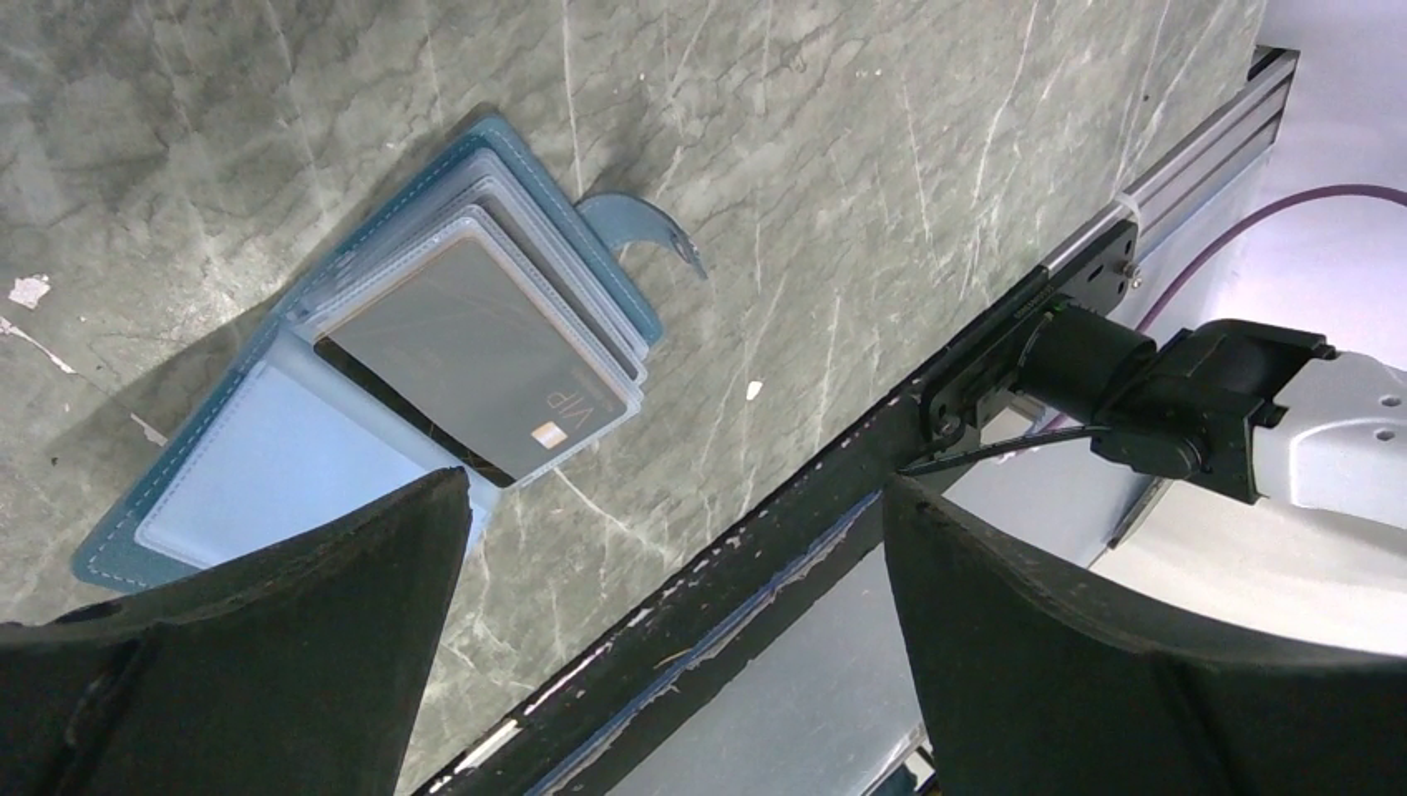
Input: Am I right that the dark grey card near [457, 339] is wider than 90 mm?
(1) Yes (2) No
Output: (2)
